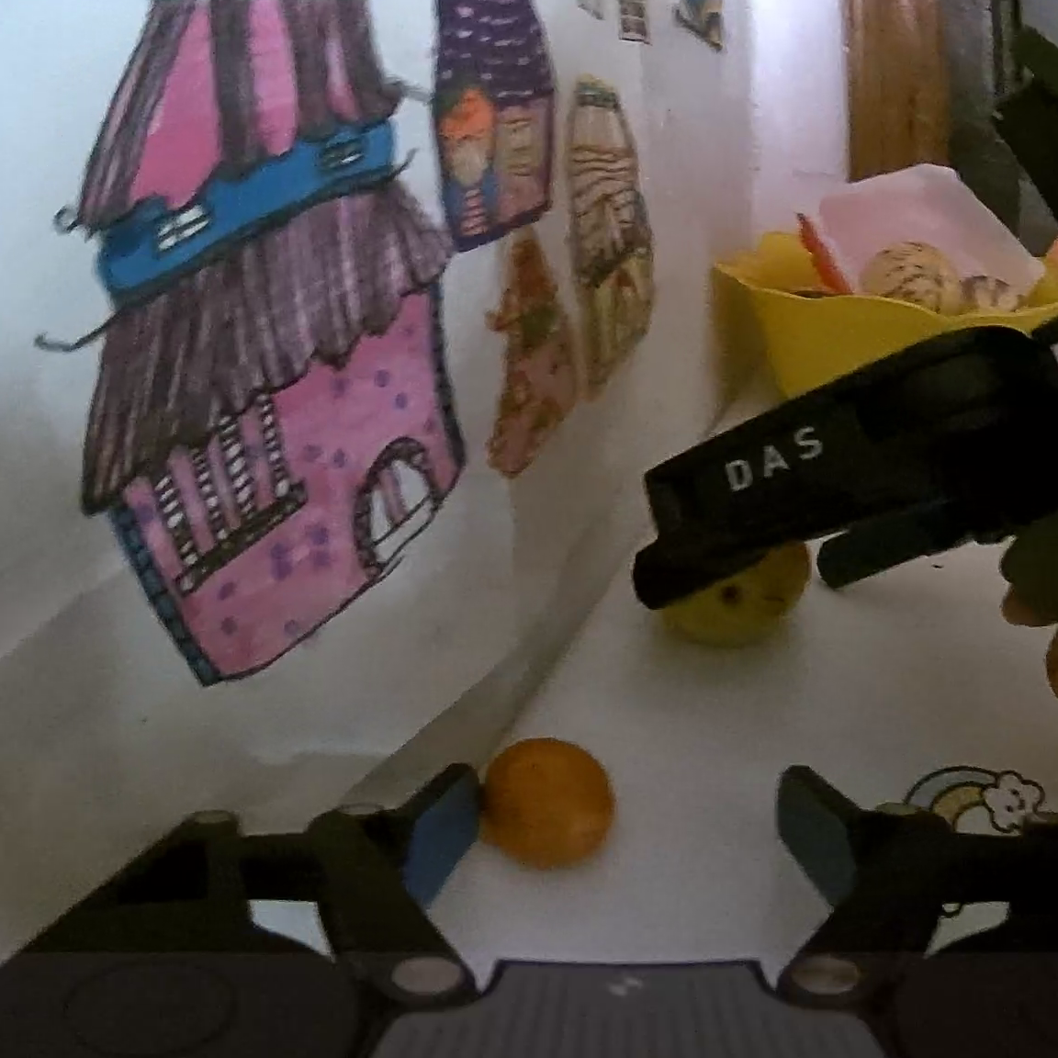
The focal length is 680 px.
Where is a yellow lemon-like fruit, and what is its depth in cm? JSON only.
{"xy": [736, 611], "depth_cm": 20.2}
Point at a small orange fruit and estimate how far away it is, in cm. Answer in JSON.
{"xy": [546, 793], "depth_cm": 15.5}
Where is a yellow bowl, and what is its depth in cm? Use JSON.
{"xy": [816, 342], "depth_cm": 31.8}
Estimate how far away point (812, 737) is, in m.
0.196
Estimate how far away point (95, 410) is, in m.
0.065
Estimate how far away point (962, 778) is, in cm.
17.8
